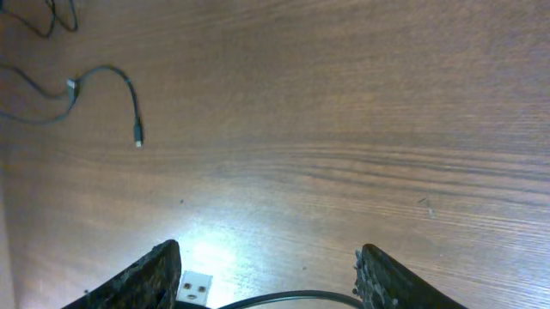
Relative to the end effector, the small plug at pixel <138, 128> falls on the left.
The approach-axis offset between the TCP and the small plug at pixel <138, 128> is thirty centimetres.
